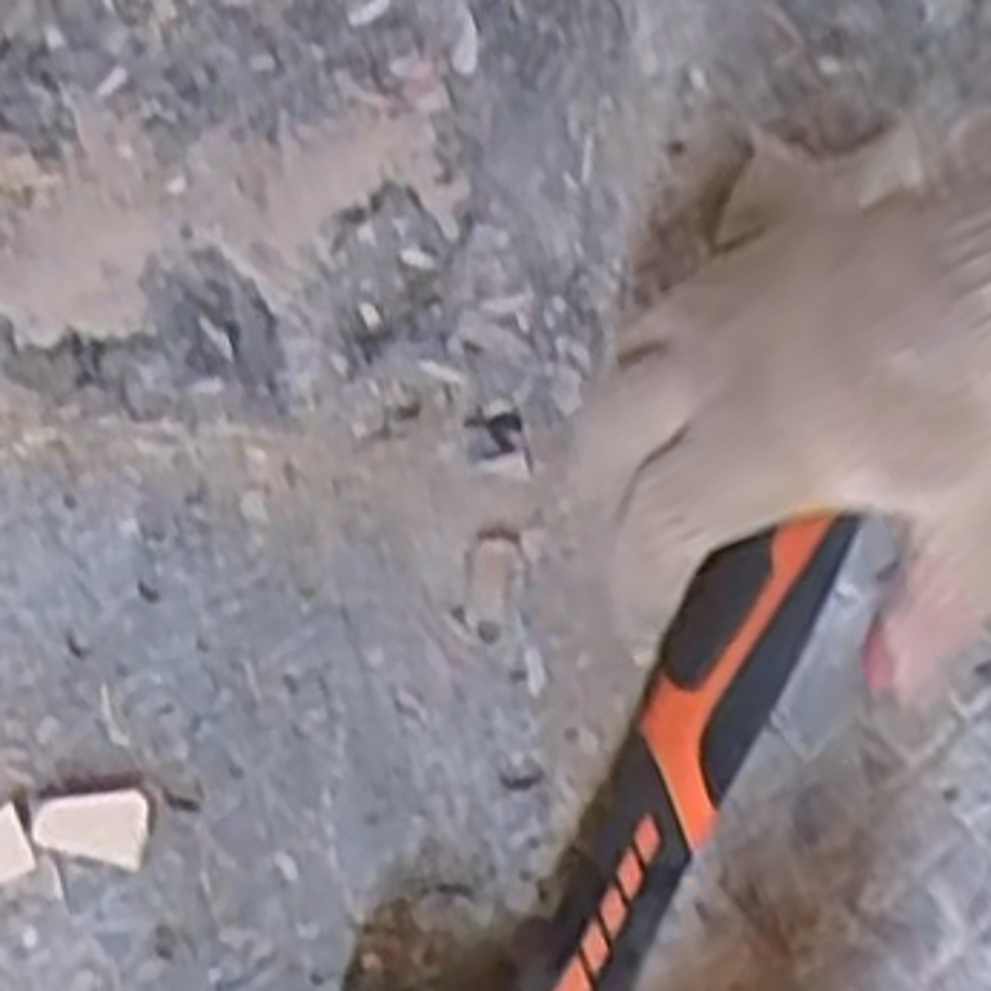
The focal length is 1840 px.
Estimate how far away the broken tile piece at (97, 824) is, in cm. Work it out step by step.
Opposite edges: (30, 829), (149, 829)
Actual span ≈ 3.5 cm
Span in pixels = 149 − 30 = 119 px
Distance from the camera = focal length × actual span ÷ span in pixels = 1840 × 3.5 ÷ 119 = 54.1 cm
